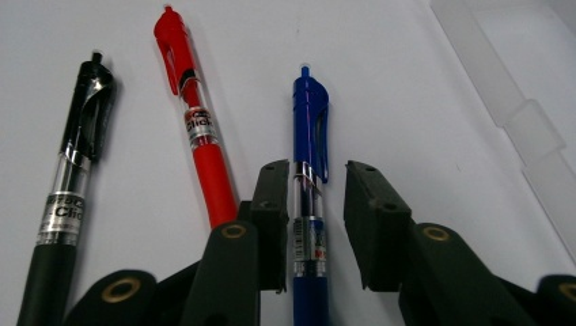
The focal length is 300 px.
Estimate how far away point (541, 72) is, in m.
0.15
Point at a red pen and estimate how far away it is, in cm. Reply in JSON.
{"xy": [170, 34], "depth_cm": 14.8}
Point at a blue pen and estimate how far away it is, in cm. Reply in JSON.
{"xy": [310, 94], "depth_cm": 13.2}
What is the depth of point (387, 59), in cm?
15.4
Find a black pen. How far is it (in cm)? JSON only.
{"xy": [42, 309], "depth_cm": 9.5}
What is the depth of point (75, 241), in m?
0.11
